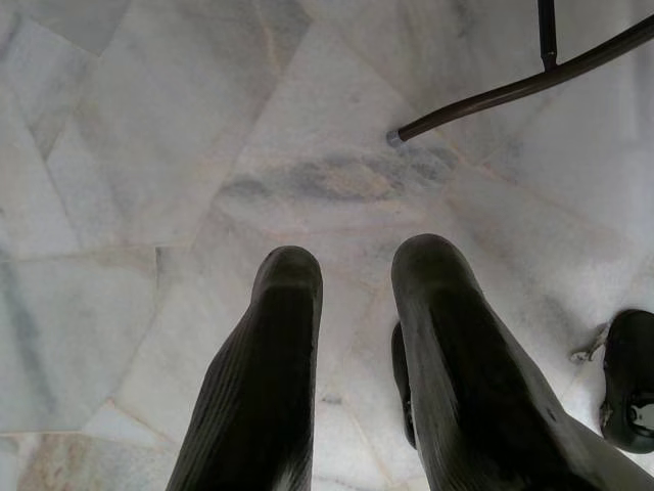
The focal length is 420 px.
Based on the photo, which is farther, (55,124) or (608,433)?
(55,124)

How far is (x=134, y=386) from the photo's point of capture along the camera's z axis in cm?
66.9

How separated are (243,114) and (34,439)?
2.090ft

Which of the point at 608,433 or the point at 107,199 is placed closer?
the point at 608,433

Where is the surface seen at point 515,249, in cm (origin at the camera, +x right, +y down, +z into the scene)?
(26.8, 0.6, 60.1)

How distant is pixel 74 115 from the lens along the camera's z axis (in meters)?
0.72

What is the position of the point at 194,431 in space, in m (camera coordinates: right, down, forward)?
(-0.022, 0.031, 0.068)

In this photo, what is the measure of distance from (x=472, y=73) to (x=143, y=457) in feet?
2.57

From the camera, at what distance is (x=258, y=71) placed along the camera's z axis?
0.67 m

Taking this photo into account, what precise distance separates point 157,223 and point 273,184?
20.5cm

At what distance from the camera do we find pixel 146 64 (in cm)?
69.9

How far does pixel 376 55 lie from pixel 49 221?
61.4 centimetres

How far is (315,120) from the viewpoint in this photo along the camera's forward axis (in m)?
0.65

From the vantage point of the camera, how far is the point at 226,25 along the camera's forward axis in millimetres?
676

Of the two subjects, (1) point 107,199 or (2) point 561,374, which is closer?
(2) point 561,374

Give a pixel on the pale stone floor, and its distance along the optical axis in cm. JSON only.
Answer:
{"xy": [154, 154], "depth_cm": 68.9}

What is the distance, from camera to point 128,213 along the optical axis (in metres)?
0.69

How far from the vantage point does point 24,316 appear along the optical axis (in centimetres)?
70.4
